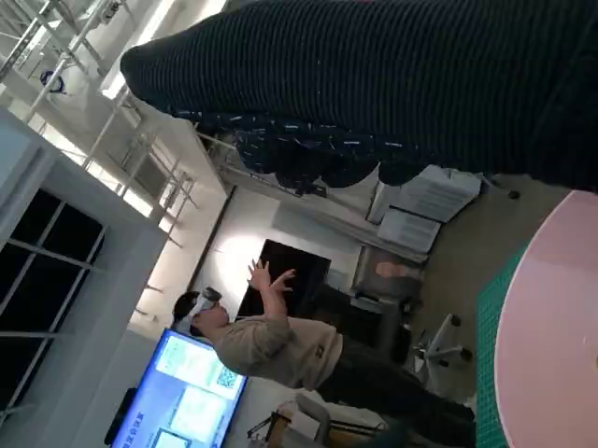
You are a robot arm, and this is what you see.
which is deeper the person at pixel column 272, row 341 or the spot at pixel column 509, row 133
The person at pixel column 272, row 341

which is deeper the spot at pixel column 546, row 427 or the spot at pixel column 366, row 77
The spot at pixel column 546, row 427

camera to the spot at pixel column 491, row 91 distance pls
6.1 centimetres

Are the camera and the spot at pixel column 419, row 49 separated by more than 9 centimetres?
No

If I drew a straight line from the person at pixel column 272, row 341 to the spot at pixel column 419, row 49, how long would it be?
134.4 centimetres

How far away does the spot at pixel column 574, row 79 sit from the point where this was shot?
5.4 centimetres

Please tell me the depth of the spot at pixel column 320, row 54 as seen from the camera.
7.2 centimetres

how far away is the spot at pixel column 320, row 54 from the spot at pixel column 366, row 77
1.0 centimetres

